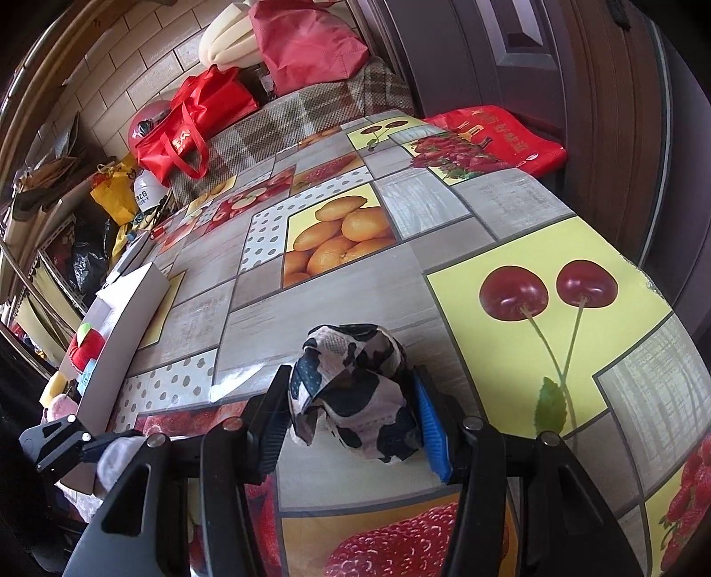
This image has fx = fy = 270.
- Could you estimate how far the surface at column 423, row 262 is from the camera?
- about 17.2 centimetres
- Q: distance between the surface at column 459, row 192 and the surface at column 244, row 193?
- about 37.9 centimetres
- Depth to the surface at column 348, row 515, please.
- about 9.1 centimetres
